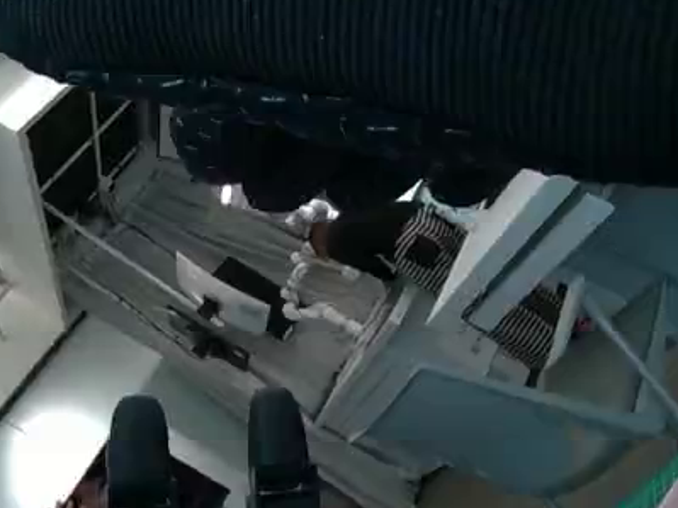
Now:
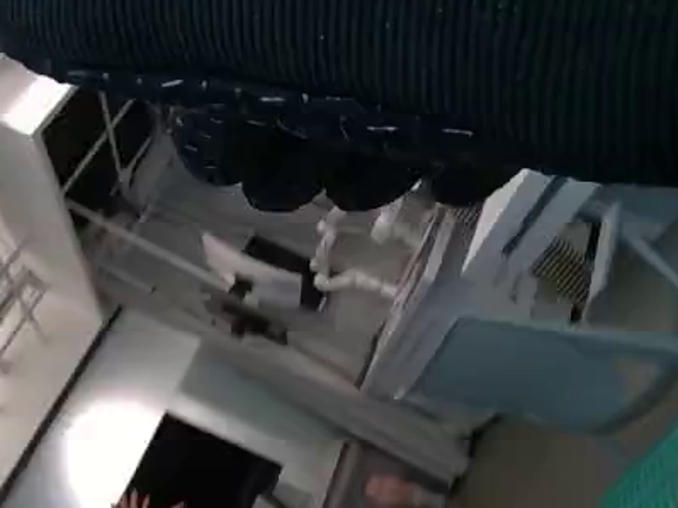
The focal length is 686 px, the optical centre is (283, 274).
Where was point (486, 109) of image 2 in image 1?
on the gripper
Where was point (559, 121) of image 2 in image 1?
on the gripper
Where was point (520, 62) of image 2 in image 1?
on the gripper
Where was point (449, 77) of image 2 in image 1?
on the gripper
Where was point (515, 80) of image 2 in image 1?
on the gripper
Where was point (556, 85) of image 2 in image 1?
on the gripper
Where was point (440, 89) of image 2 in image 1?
on the gripper
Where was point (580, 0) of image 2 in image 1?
on the gripper
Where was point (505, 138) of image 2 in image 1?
on the gripper
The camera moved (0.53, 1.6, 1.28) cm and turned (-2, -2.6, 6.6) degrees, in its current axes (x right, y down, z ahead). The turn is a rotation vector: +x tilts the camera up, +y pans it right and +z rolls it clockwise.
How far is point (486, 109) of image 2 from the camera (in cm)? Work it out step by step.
Same point in image 1: it moves with the camera, so can't triangulate
Depth by eye ≈ 6.9 cm
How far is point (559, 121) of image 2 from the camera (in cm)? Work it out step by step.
Same point in image 1: it moves with the camera, so can't triangulate
Depth by eye ≈ 6.7 cm
